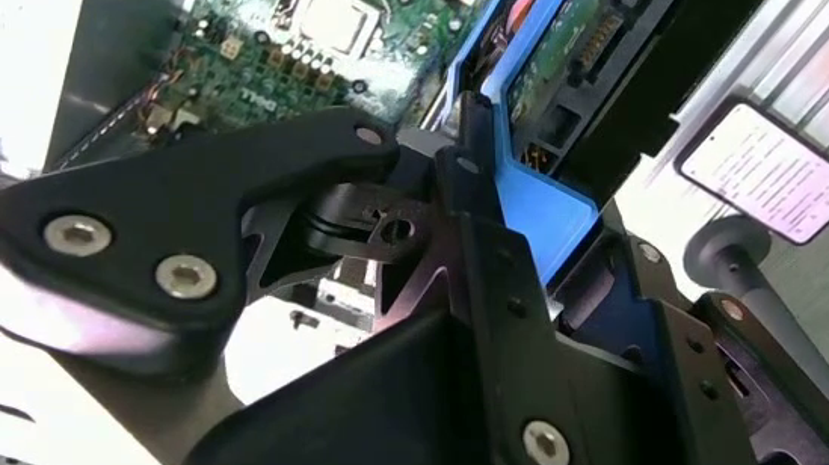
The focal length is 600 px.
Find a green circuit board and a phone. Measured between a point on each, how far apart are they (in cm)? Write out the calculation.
Green circuit board: pixel (576, 23), depth ≈ 13.6 cm
Phone: pixel (746, 159), depth ≈ 49.1 cm
Difference across the image ≈ 19.7 cm
Depth difference = 49.1 - 13.6 = 35.5 cm
Distance = √(difference across the image² + depth difference²) = √(19.7² + 35.5²) = 40.6 cm
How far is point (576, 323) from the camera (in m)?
0.129
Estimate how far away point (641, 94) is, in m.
0.131
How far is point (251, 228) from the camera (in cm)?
9.3
